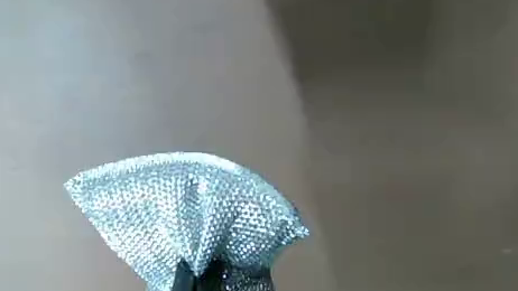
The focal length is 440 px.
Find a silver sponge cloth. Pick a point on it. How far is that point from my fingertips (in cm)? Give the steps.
Where the fingertips would meet: at (201, 282), depth ≈ 15.6 cm
Silver sponge cloth: at (163, 209), depth ≈ 14.7 cm
Forward = object depth - fingertip depth = 14.7 - 15.6 = -0.9 cm
Right of the fingertips ≈ -1.3 cm
Down from the fingertips ≈ -2.8 cm
Total distance = sqrt(forward^2 + right^2 + down^2) = sqrt((-0.9)^2 + (-1.3)^2 + (-2.8)^2) = 3.2 cm
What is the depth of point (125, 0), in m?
0.218
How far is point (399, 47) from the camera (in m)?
0.216
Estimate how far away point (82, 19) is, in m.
0.226
